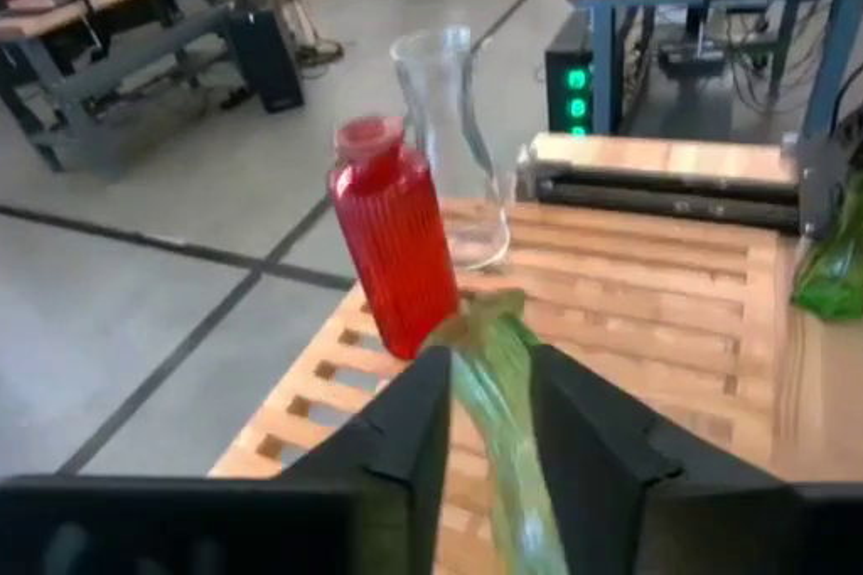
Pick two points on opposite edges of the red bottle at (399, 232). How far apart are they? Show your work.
True size ≈ 4.8 cm
Opposite edges: (350, 249), (441, 219)
Size in pixels = √((441 − 350)² + (249 − 219)²) = 96 px
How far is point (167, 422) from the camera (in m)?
1.65
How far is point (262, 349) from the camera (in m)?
1.82
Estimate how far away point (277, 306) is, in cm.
197.3
